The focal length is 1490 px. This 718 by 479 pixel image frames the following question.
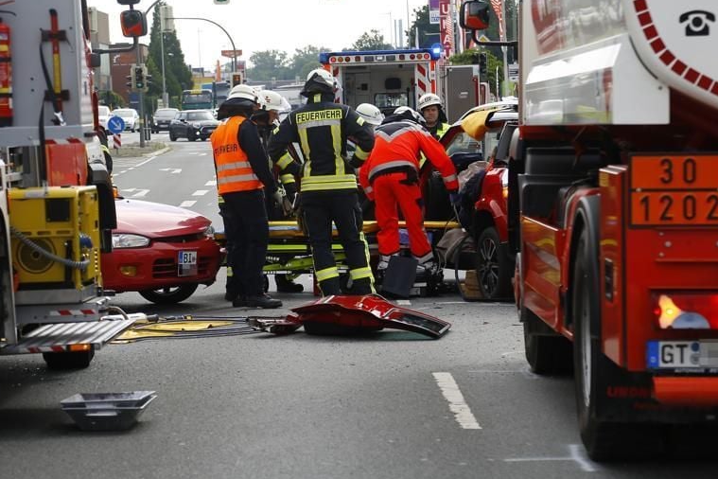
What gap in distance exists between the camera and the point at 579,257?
22.5 ft

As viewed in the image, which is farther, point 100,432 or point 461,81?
point 461,81

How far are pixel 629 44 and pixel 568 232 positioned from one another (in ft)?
5.03

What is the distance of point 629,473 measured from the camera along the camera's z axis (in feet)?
21.5

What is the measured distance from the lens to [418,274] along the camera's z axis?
1436cm

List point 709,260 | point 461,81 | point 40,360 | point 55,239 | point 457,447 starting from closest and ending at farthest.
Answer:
point 709,260 → point 457,447 → point 55,239 → point 40,360 → point 461,81

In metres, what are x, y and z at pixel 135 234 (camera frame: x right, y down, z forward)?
(-1.98, -0.05, 13.20)

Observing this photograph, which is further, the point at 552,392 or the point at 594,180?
the point at 552,392

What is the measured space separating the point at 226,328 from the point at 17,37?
3781mm

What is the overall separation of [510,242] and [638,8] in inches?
172

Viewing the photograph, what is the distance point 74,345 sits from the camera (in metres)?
8.45

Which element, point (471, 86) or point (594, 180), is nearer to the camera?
point (594, 180)

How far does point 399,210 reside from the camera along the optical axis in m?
14.4

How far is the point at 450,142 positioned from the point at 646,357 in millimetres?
9933

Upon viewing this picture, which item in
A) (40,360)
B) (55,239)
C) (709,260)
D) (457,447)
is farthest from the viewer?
(40,360)

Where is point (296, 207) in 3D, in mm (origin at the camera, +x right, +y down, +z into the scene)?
(-581, -295, 13858)

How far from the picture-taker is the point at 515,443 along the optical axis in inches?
287

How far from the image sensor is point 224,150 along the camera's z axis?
13.3 meters

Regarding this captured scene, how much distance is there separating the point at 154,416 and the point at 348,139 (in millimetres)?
5695

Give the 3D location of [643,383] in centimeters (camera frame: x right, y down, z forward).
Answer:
(119, 60, 623)

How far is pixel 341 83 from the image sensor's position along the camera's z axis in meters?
28.1

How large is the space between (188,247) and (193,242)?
0.09 meters

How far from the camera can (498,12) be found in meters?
32.0
